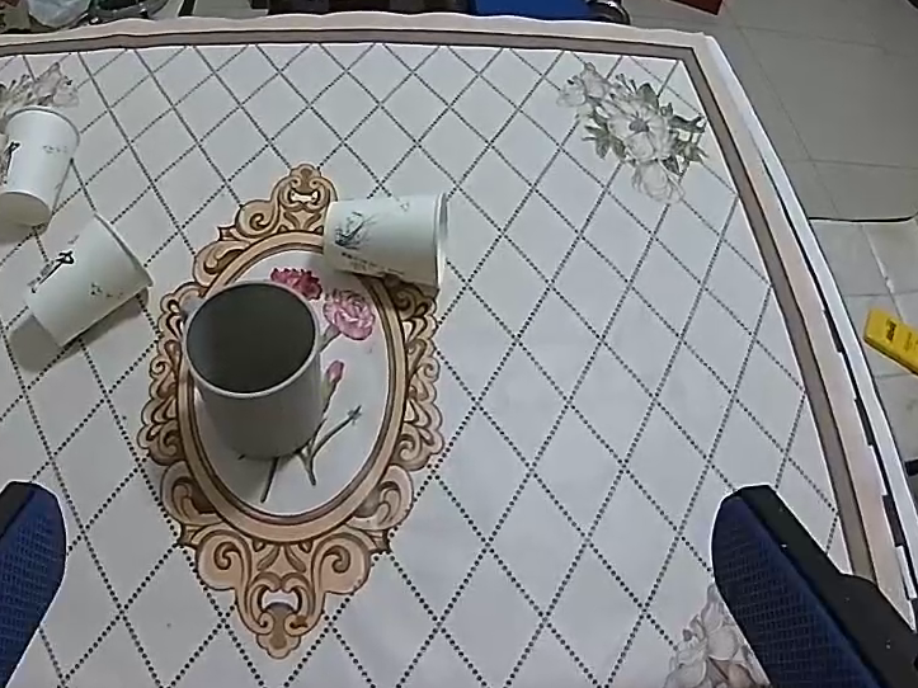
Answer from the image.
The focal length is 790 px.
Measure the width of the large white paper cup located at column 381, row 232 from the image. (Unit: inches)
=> 2.3 in
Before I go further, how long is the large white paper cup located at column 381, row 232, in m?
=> 0.087 m
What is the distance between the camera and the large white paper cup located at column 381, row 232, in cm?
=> 56.5 cm
